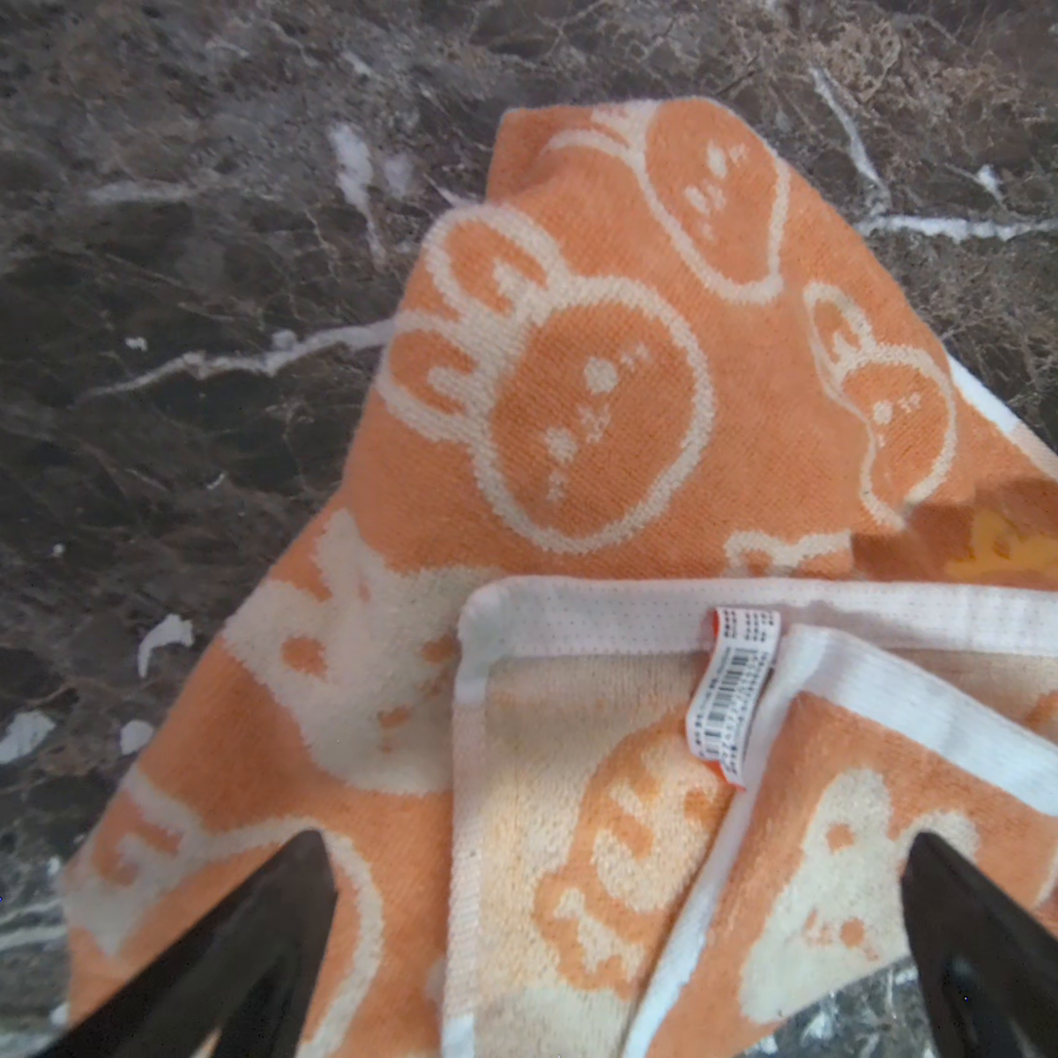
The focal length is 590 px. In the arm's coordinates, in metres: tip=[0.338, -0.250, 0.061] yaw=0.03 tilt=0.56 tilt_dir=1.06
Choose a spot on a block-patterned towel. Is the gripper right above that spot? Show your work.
Block-patterned towel: at (671, 391)
Where the gripper would land: (565, 801)
Error right in the image ≈ 0.018 m
Error up in the image ≈ 0.074 m
Image right, in the arm's axes = (cos(yaw), sin(yaw)) = (cos(0.03), sin(0.03)) = (1.000, 0.030)
Image up, in the arm's axes = (-sin(yaw), cos(yaw)) = (-0.030, 1.000)
Move = error right × image right + error up × image up = 0.018 × (1.000, 0.030) + 0.074 × (-0.030, 1.000) = (0.016, 0.075) m
Goal = tip + move = (0.338, -0.250) + (0.016, 0.075) = (0.354, -0.175) m
Length of the move = √(0.016² + 0.075²) = 0.077 m
Lined up (within 0.02 m)? 0.077 ≥ 0.02, so no
